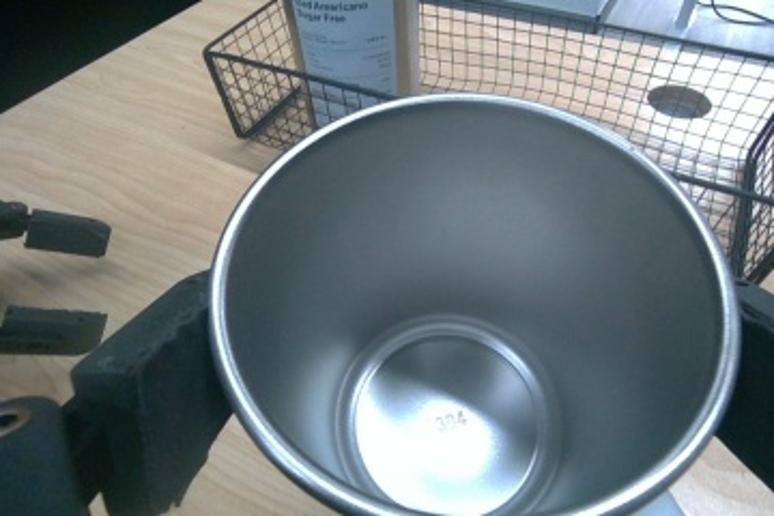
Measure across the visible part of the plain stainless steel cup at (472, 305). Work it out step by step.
Real span ≈ 8.0 cm
Endpoints: (211, 305), (736, 305)
Span in the image = 736 - 211 = 525 px
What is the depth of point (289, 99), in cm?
41.2
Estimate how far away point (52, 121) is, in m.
0.42
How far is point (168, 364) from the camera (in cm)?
6.4
